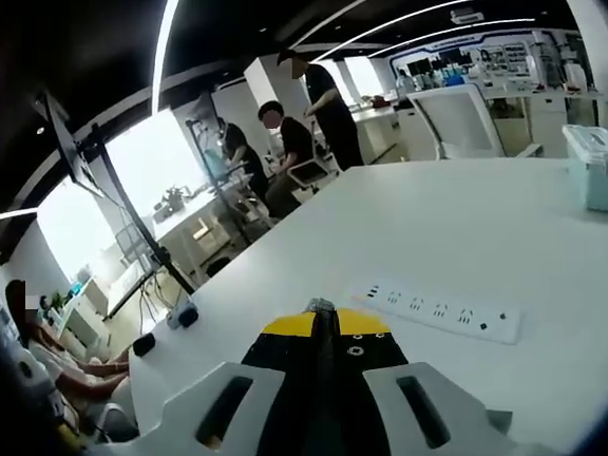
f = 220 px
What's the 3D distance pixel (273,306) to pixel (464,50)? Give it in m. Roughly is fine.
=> 6.2 meters
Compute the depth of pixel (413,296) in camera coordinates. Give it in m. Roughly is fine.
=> 0.3 meters
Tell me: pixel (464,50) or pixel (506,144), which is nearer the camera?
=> pixel (506,144)
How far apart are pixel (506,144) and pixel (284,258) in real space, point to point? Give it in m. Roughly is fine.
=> 3.5 meters
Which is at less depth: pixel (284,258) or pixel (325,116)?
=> pixel (284,258)
